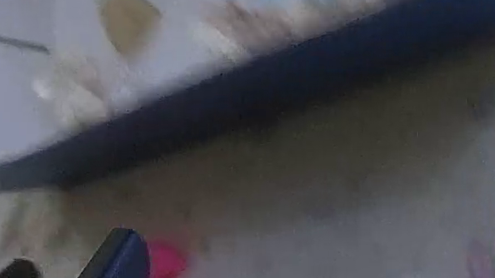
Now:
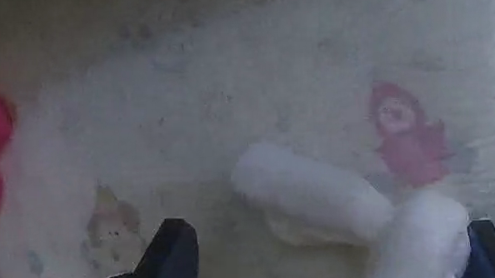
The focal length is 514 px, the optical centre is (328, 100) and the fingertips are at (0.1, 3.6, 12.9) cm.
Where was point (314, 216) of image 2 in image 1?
out of view
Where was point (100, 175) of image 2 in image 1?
out of view
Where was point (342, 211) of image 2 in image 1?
out of view
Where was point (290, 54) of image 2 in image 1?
[424, 223]
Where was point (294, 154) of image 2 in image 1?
out of view
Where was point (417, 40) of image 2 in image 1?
out of view
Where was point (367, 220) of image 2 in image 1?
out of view
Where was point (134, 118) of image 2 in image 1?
[312, 260]
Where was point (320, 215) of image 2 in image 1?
out of view
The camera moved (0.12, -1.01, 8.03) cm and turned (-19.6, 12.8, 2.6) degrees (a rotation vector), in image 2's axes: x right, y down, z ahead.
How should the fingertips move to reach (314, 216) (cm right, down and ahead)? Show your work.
Same point in image 1: out of view, so can't triangulate
Depth ≈ 11.4 cm
Right of the camera = (x - centre x) * depth / focal length = (314 - 328) * 11.4 / 514 = -0.3 cm
Down from the camera = (y - centre y) * depth / focal length = (216 - 100) * 11.4 / 514 = 2.6 cm
From the fingertips = (right, down, depth) - fingertips = (-0.3, 2.6, 11.4) - (0.1, 3.6, 12.9) = (-0.4, -1.0, -1.5) cm
Between the fingers? maybe
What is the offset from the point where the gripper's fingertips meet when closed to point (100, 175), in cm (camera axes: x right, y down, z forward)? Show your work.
Same point in image 1: out of view, so can't triangulate
Depth ≈ 13.9 cm
Right of the camera ≈ -6.7 cm
Down from the camera ≈ 2.2 cm
From the fingertips = (right, down, depth) - fingertips = (-6.7, 2.2, 13.9) - (0.1, 3.6, 12.9) = (-6.8, -1.4, 1.0) cm
Between the fingers? no
